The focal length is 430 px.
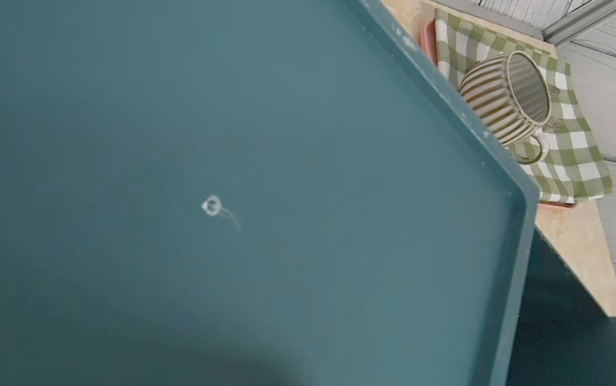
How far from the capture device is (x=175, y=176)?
9.0 centimetres

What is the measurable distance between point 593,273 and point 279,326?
71.0 cm

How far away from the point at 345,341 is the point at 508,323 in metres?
0.061

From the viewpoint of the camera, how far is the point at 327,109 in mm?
120

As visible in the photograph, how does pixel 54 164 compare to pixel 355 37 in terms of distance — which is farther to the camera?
pixel 355 37

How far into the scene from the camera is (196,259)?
0.089 meters

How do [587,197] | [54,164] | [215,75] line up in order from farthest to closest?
[587,197], [215,75], [54,164]

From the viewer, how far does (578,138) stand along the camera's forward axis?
2.080 feet

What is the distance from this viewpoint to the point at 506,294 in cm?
13.9

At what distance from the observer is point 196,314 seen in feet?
0.282

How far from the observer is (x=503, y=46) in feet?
1.971

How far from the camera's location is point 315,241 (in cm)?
10.8

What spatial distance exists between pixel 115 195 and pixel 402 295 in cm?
7.8

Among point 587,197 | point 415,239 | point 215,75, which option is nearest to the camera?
point 215,75

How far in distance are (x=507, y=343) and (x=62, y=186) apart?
12.7cm

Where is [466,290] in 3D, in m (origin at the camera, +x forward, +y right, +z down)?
(0.134, 0.049, 0.028)

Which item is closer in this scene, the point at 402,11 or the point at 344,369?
the point at 344,369

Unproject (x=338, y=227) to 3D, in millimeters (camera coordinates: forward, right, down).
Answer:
(113, 8, 8)

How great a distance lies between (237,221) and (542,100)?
520 millimetres

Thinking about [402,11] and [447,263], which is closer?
[447,263]

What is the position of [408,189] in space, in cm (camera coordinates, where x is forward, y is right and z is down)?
(13.1, 3.1, -0.1)

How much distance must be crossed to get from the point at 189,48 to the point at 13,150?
0.139 ft

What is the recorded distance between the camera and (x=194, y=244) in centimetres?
8.9
